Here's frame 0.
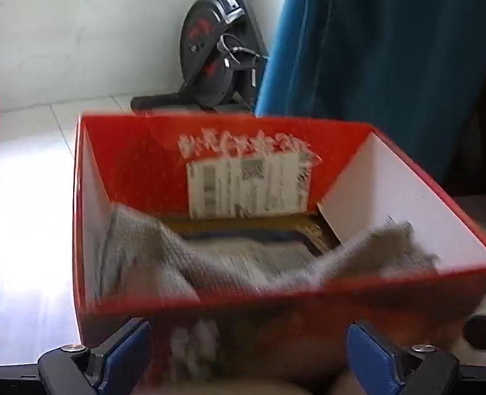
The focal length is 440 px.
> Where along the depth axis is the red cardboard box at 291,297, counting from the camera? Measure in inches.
9.3 in
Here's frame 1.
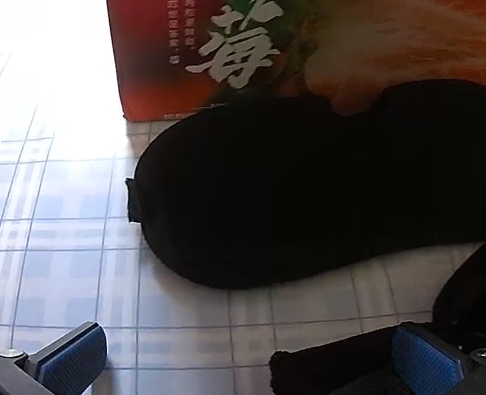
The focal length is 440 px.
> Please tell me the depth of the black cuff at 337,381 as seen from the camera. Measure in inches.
5.6 in
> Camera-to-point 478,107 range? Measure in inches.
8.5 in
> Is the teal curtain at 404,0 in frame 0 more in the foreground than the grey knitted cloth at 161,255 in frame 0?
No
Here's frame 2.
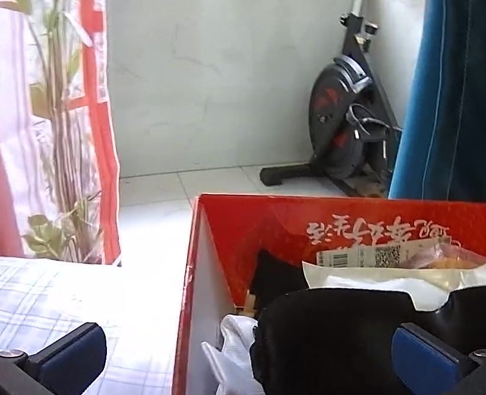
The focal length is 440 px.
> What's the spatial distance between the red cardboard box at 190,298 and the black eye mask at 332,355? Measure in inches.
3.5 in
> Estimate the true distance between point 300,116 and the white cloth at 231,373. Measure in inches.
78.0 in
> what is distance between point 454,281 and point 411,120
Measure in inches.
10.0 in
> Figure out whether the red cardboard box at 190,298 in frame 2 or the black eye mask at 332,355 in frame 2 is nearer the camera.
The black eye mask
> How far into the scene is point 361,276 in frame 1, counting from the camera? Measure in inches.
7.1 in
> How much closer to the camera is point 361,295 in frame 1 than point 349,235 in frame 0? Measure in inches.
11.1 in
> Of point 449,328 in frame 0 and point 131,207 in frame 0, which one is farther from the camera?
Point 131,207 in frame 0
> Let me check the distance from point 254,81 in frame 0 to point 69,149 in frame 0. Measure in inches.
28.5 in
